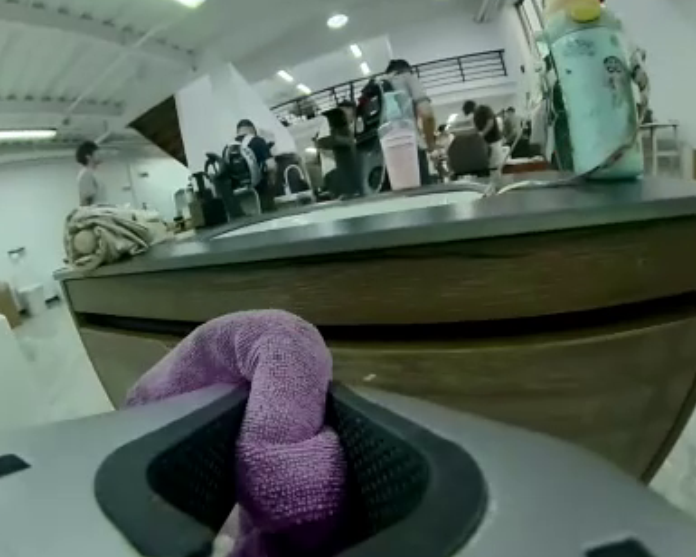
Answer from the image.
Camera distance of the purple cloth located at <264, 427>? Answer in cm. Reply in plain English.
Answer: Depth: 8.6 cm.
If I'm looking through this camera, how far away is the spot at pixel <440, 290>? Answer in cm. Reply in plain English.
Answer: 17.0 cm.
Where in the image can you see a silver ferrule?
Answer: This photo doesn't show any silver ferrule.
